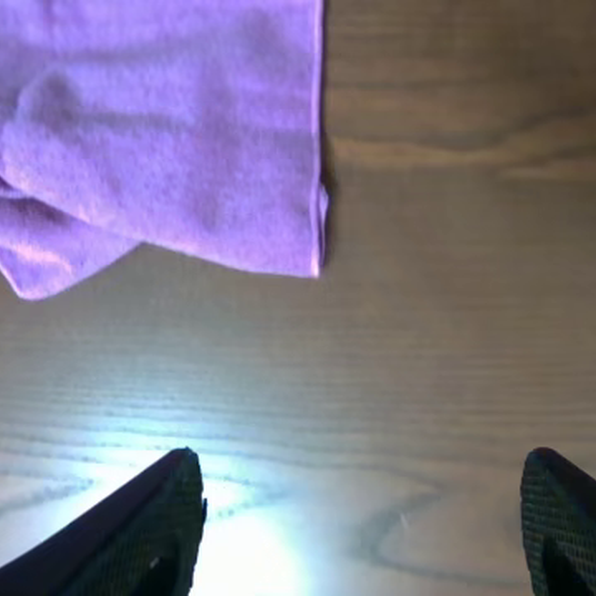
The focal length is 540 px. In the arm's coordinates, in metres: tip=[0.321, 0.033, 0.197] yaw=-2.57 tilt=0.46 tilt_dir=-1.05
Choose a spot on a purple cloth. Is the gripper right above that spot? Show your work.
Purple cloth: at (86, 126)
Spot straight below the gripper: (348, 369)
Error right in the image ≈ -0.126 m
Error up in the image ≈ 0.118 m
Image right, in the arm's axes = (cos(yaw), sin(yaw)) = (cos(-2.57), sin(-2.57)) = (-0.841, -0.541)
Image up, in the arm's axes = (-sin(yaw), cos(yaw)) = (0.541, -0.841)
Move = error right × image right + error up × image up = -0.126 × (-0.841, -0.541) + 0.118 × (0.541, -0.841) = (0.170, -0.031) m
Goal = tip + move = (0.321, 0.033) + (0.170, -0.031) = (0.491, 0.002) m
Length of the move = √(0.170² + (-0.031)²) = 0.173 m
Lined up (within 0.02 m)? 0.173 ≥ 0.02, so no
